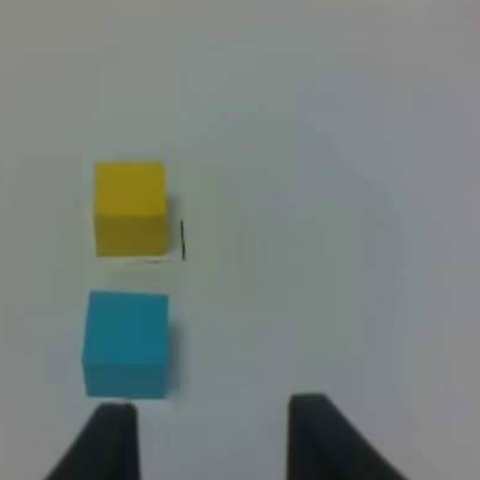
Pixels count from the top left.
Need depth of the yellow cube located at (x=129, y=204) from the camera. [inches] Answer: From the viewpoint of this photo, the yellow cube located at (x=129, y=204) is 16.3 in away.
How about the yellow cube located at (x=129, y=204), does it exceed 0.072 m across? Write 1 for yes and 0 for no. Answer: 0
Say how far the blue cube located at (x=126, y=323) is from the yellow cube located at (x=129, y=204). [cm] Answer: The distance of the blue cube located at (x=126, y=323) from the yellow cube located at (x=129, y=204) is about 7.7 cm.
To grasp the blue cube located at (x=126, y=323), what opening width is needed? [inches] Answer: The blue cube located at (x=126, y=323) is roughly 1.6 in across.
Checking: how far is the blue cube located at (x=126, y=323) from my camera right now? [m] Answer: In this image, the depth of the blue cube located at (x=126, y=323) is roughly 0.370 m.
